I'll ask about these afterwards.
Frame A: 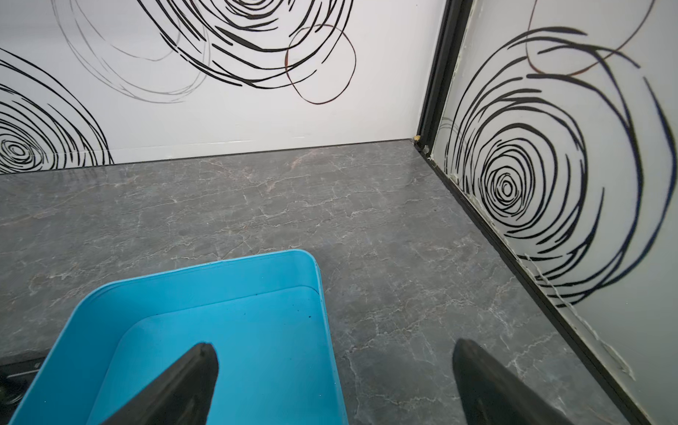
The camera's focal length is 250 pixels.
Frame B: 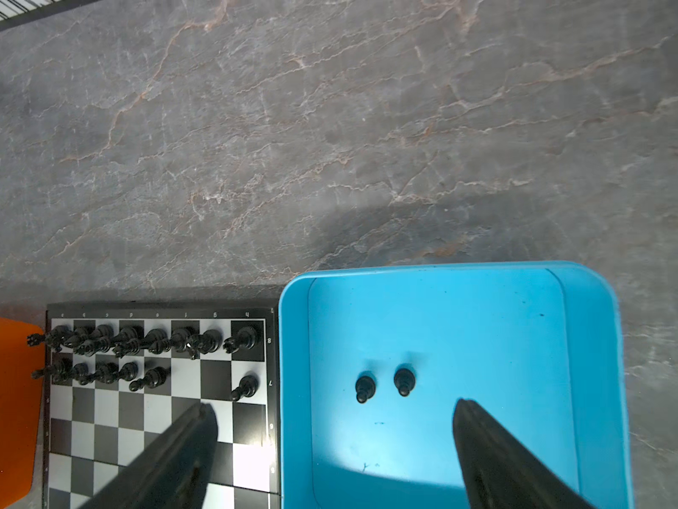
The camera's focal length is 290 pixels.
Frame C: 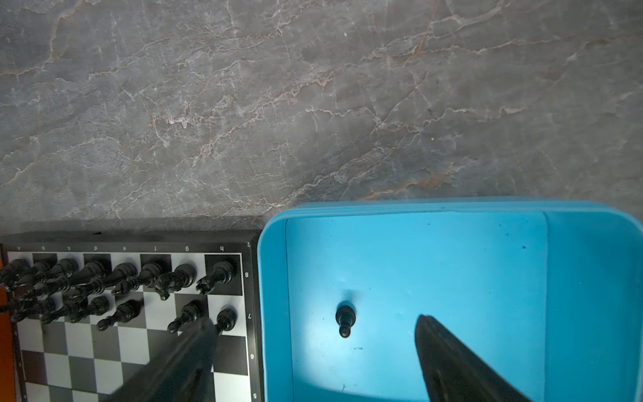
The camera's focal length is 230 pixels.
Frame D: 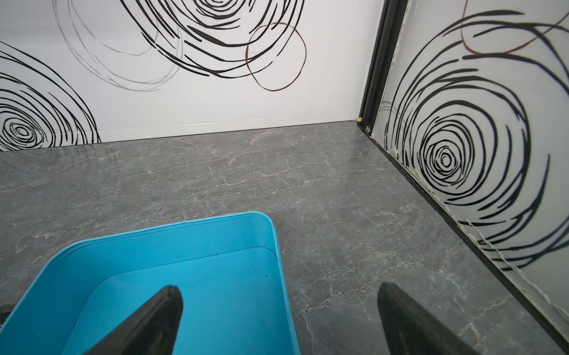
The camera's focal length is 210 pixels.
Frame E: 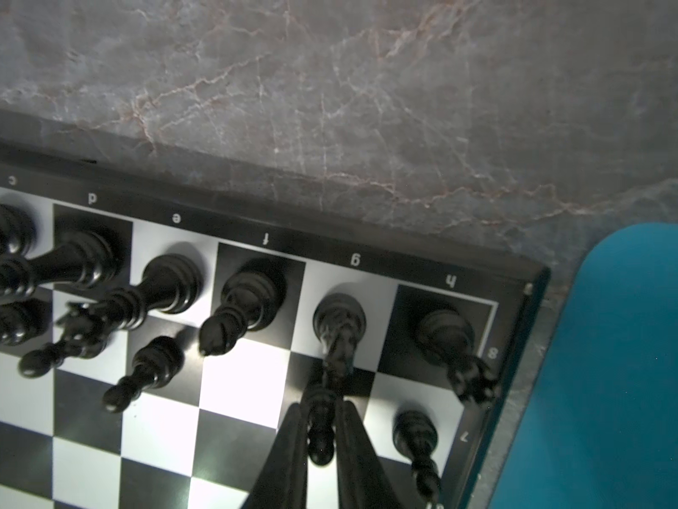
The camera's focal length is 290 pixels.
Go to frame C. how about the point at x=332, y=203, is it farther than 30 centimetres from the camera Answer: No.
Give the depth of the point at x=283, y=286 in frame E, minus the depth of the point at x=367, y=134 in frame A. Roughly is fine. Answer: -41 centimetres.
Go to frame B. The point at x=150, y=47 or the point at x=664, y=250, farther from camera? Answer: The point at x=150, y=47.
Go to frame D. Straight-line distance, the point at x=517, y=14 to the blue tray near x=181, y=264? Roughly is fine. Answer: About 43 centimetres.
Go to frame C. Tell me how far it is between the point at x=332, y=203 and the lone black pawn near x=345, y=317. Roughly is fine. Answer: About 8 centimetres.
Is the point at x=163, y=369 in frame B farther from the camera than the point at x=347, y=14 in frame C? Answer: Yes.
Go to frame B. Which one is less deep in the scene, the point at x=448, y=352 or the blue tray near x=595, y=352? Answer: The blue tray near x=595, y=352.
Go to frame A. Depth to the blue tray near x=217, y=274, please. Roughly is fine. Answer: About 21 centimetres.
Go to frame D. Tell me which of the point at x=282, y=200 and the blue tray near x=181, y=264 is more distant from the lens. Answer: The point at x=282, y=200.
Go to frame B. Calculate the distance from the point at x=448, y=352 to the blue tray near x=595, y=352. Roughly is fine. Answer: About 8 centimetres.
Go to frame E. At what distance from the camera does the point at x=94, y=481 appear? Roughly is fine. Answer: About 12 centimetres.
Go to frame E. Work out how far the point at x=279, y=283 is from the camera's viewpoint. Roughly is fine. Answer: About 10 centimetres.
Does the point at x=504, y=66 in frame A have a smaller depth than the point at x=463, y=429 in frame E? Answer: No.
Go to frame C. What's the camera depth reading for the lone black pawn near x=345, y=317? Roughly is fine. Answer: About 17 centimetres.
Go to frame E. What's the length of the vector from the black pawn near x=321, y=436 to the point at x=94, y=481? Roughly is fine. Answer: About 11 centimetres.
